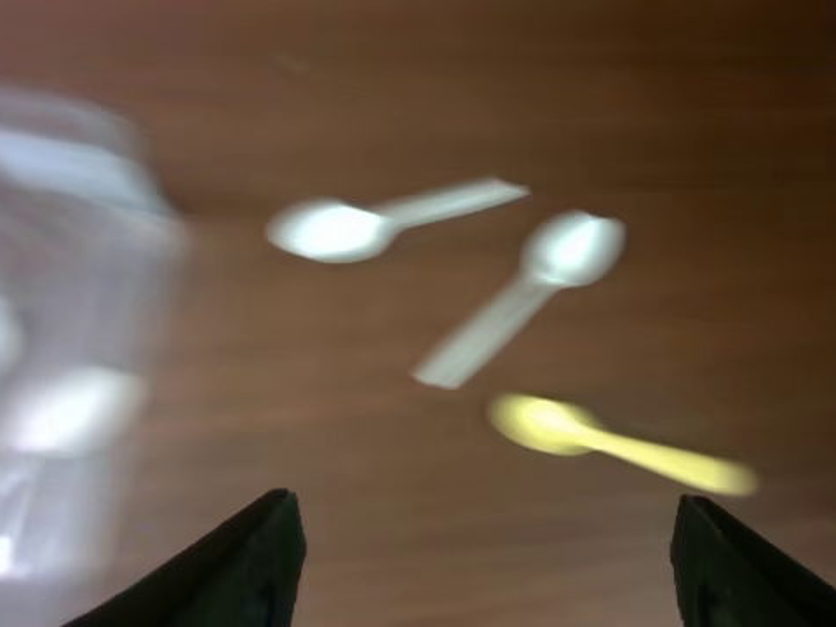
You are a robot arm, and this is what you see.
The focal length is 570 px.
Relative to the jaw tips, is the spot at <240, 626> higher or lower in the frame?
lower

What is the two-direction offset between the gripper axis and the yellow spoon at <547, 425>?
right 0.038 metres and down 0.149 metres

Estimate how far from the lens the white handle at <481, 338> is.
0.383 metres

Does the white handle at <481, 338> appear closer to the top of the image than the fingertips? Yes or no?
yes

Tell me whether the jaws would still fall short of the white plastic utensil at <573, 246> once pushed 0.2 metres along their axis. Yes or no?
yes

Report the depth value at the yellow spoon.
0.368 metres

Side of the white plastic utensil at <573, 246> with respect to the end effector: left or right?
right

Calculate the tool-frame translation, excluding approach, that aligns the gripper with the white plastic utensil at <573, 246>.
right 0.062 metres and down 0.058 metres

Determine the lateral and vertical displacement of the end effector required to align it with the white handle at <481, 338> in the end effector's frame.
left 0.005 metres and down 0.104 metres

